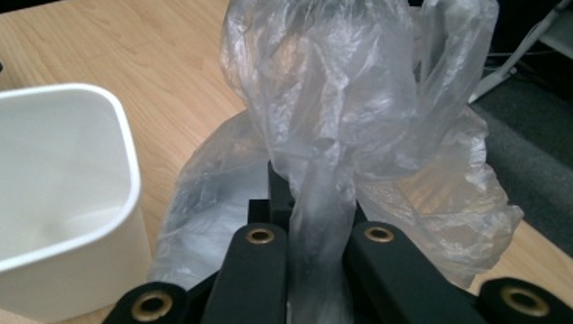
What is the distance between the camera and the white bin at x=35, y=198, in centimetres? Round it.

Maybe 28 cm.

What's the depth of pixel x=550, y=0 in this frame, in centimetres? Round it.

Somewhere near 168 cm.

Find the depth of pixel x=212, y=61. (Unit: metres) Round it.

0.51 m.

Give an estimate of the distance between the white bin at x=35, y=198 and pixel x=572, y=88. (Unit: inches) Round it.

Estimated: 93 in.

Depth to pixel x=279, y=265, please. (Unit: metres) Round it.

Its depth is about 0.06 m.

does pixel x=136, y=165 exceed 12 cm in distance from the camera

Yes

